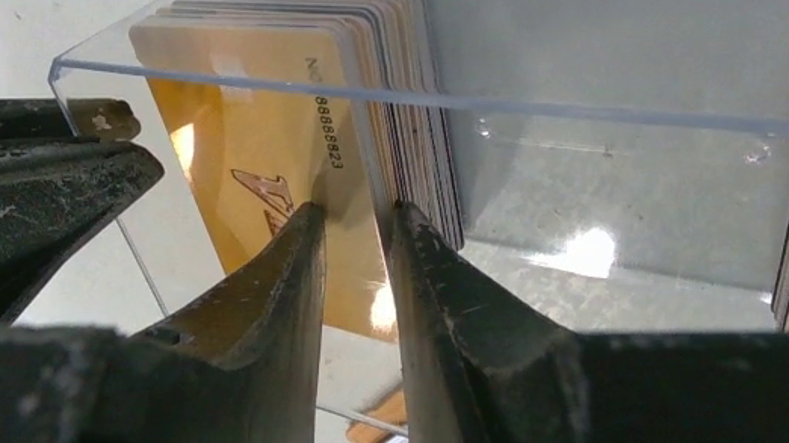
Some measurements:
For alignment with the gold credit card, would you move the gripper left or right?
left

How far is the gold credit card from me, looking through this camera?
14.1cm

